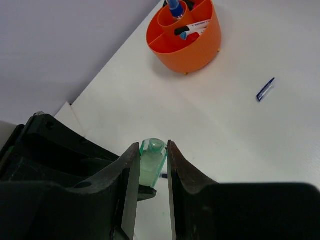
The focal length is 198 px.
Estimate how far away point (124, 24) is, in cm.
61.1
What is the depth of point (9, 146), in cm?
16.0
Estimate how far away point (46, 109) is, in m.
0.648
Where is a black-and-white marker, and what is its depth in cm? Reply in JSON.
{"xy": [192, 26], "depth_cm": 36.9}
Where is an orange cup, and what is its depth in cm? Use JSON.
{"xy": [197, 48], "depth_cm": 36.7}
